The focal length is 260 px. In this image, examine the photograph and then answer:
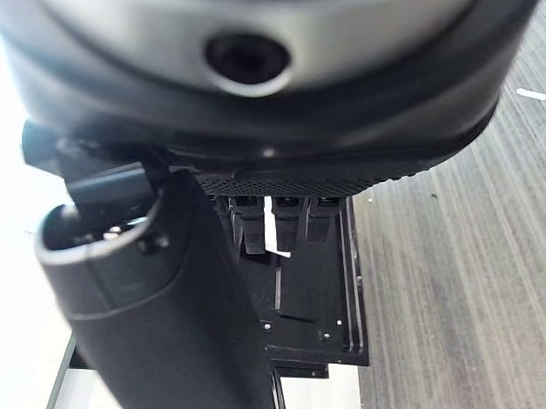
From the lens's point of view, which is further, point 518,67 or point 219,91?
point 518,67

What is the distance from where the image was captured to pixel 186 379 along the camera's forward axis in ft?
0.20

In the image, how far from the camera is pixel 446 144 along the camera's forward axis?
6.2cm

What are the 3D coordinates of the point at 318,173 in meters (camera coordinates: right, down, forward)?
(0.011, -0.008, 0.065)

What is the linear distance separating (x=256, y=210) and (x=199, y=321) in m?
0.08

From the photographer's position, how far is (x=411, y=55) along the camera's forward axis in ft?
0.14

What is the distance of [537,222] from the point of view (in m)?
0.57

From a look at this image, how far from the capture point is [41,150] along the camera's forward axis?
5.3cm

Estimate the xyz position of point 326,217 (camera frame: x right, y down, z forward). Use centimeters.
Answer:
(2.9, 0.8, 14.3)

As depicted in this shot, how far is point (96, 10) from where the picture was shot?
3.8 cm

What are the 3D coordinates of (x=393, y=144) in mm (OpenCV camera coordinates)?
(27, -13, 59)

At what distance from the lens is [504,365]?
0.55 meters

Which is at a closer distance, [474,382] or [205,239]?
[205,239]

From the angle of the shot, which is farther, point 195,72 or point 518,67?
point 518,67

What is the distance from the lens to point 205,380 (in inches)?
2.53

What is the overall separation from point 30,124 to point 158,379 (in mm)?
61

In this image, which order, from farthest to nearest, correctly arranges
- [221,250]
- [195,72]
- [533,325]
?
[533,325] → [221,250] → [195,72]

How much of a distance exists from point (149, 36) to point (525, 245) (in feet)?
2.62

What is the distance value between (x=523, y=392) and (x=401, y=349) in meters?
0.27

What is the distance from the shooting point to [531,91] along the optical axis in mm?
654

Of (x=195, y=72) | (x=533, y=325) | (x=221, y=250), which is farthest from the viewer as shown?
(x=533, y=325)

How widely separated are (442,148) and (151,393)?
89 millimetres

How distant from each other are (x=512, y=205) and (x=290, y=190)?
77.5 cm
